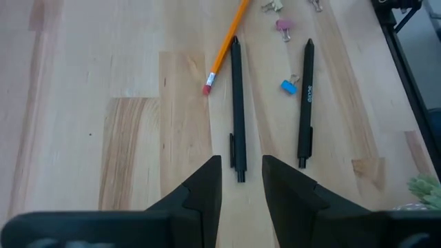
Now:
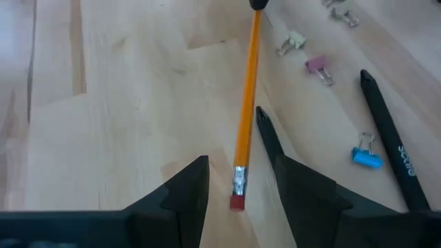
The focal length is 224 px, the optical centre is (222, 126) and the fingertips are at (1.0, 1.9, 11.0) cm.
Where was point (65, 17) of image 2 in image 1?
out of view
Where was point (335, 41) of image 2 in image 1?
[302, 15]
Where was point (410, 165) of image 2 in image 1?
[310, 97]
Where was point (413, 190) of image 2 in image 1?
[306, 111]
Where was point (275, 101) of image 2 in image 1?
[247, 39]
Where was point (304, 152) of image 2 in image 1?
[254, 73]
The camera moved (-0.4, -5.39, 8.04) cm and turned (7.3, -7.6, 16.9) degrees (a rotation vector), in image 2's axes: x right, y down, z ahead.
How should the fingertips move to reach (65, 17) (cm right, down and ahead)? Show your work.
In image 1: out of view, so can't triangulate
Estimated depth ≈ 22.0 cm
Right of the camera ≈ -15.7 cm
Down from the camera ≈ -10.8 cm
Offset = (right, down, depth) - fingertips = (-15.7, -10.8, 22.0) - (1.0, 1.9, 11.0) = (-16.7, -12.7, 11.0) cm
Would closing now pinch that exact spot? no
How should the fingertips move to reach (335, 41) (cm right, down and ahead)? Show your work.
In image 1: (302, 15)
Lens distortion: small
Without the rotation = (302, 15) rotated by (-7.3, 7.6, -16.9) degrees = (299, 22)
Parallax in x = 299 - 335 = -36 px
Pixels from centre = 299 - 222 = 77 px
Depth = (focal length · move right - pixels from centre · move ahead) / parallax = (224 · (-0.4) - 77 · 8.04) / (-36) = (-89.6 - 619.08) / (-36) = -708.68 / (-36) = 19.7 cm
Right of the camera ≈ 10.1 cm
Down from the camera ≈ -7.5 cm
Offset = (right, down, depth) - fingertips = (10.1, -7.5, 19.7) - (1.0, 1.9, 11.0) = (9.1, -9.4, 8.7) cm
Would closing now pinch that exact spot? no
